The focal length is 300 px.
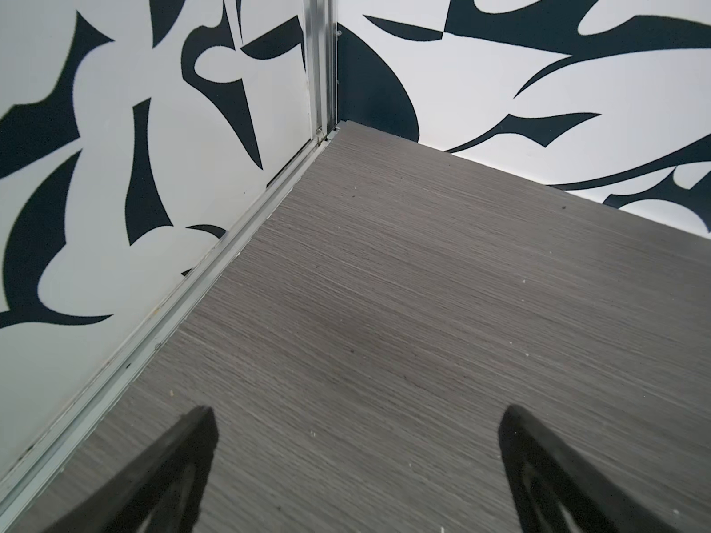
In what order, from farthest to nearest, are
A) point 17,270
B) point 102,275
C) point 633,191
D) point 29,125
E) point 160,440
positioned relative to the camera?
1. point 633,191
2. point 102,275
3. point 17,270
4. point 29,125
5. point 160,440

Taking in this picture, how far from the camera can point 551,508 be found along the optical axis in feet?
0.260

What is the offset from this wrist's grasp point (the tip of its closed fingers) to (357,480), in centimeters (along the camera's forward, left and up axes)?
(11.3, -0.3, -8.9)

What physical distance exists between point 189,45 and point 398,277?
0.885 ft

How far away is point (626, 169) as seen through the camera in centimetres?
36.8

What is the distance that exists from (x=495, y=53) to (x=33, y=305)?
49.1cm

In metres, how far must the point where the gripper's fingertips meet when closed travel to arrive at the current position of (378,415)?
0.148

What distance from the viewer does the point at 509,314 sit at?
0.934 ft

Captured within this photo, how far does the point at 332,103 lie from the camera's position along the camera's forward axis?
1.502 feet

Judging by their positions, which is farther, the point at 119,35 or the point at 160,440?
the point at 119,35

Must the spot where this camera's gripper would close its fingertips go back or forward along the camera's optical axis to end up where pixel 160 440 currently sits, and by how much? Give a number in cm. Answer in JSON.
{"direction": "back", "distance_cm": 2.1}

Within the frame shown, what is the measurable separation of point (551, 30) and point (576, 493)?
407mm

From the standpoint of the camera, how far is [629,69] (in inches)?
12.06

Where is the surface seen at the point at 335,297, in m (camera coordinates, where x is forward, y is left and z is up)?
(0.283, 0.019, -0.027)

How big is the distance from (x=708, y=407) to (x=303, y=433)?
0.326 m

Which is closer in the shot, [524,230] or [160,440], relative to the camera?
[160,440]

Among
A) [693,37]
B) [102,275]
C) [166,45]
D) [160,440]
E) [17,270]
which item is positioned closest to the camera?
[160,440]

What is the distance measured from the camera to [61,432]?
0.841ft

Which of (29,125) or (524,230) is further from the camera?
(524,230)

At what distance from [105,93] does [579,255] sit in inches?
17.79

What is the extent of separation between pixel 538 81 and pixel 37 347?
539 millimetres

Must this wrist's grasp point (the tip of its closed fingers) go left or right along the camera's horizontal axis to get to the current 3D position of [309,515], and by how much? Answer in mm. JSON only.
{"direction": "left", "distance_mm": 28}

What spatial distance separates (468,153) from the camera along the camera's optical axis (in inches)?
17.05

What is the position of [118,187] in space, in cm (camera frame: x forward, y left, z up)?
(23.7, 19.1, 6.0)

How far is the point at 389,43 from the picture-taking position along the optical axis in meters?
0.380

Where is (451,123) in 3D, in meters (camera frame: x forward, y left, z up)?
(0.415, -0.135, 0.189)

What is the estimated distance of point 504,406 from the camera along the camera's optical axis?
240mm
